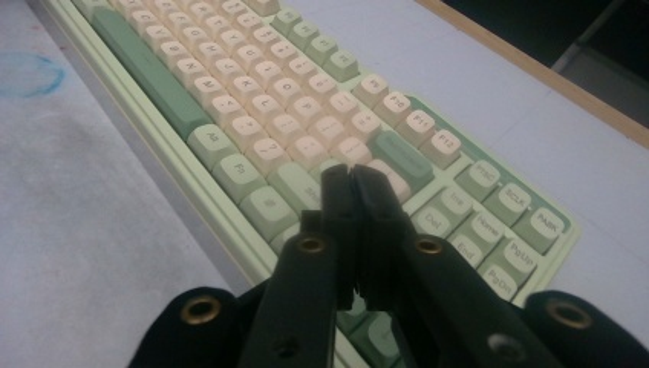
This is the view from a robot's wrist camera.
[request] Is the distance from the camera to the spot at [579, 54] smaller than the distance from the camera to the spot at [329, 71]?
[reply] no
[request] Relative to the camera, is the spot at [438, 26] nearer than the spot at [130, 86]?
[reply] no
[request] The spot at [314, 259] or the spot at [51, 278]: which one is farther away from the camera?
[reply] Looks like the spot at [51, 278].
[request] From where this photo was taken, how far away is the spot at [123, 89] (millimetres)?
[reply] It's about 184 mm away.
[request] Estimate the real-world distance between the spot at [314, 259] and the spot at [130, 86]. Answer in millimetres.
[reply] Roughly 172 mm in a straight line.
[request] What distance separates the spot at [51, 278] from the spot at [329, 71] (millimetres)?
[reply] The distance is about 181 mm.
